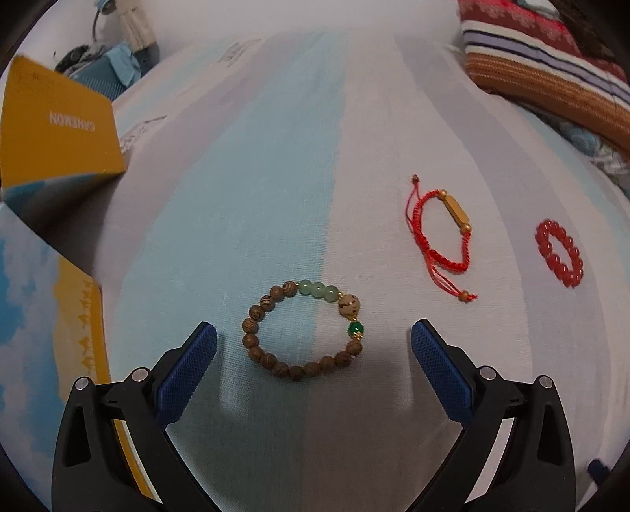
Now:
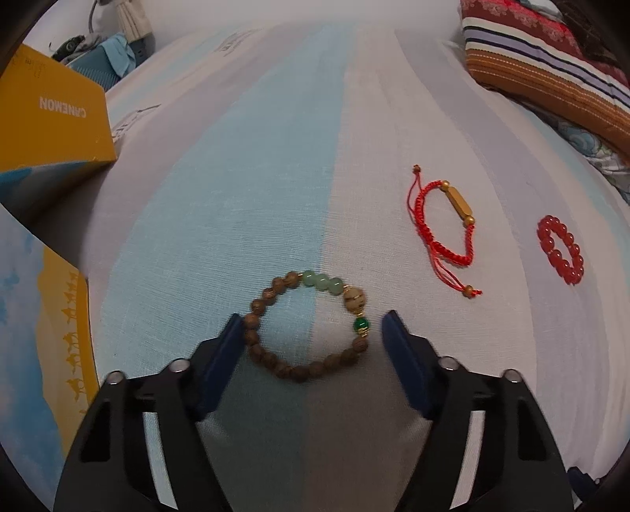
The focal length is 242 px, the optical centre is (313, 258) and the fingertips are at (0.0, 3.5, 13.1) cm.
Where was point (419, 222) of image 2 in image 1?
[416, 231]
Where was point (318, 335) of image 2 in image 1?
[314, 338]
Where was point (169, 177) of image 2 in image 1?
[176, 191]
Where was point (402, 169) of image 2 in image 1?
[400, 180]
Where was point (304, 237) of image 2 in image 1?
[303, 248]
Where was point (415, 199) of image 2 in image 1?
[412, 209]
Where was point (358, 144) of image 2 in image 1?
[357, 156]
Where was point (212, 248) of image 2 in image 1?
[217, 259]
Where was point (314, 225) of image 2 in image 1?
[314, 236]
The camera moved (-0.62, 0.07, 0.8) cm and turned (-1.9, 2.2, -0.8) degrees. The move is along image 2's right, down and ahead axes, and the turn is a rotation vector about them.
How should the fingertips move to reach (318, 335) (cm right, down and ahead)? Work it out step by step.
In image 1: (314, 338)
Lens distortion: small
Without the rotation = (314, 338) rotated by (1.9, -2.2, 0.8) degrees = (304, 329)
Disparity in x = 304 - 318 = -14 px
Pixels from centre = 304 - 313 = -9 px
Depth = (focal length * move right - pixels from centre * move ahead) / disparity = (242 * (-0.62) - (-9) * 0.8) / (-14) = (-150.04 - (-7.2)) / (-14) = -142.84 / (-14) = 10.2 cm
Right of the camera = (x - centre x) * depth / focal length = (318 - 313) * 10.2 / 242 = 0.2 cm
Down from the camera = (y - centre y) * depth / focal length = (335 - 258) * 10.2 / 242 = 3.2 cm
From the fingertips = (right, down, depth) - fingertips = (0.2, 3.2, 10.2) - (0.0, 3.5, 13.1) = (0.2, -0.3, -2.9) cm
Between the fingers? maybe
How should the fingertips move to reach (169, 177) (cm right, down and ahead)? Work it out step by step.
In image 1: (176, 191)
Lens distortion: too large to triangulate
Depth ~ 18.0 cm
Right of the camera ~ -12.9 cm
Down from the camera ~ -7.2 cm
From the fingertips = (right, down, depth) - fingertips = (-12.9, -7.2, 18.0) - (0.0, 3.5, 13.1) = (-12.9, -10.7, 4.9) cm
Between the fingers? no
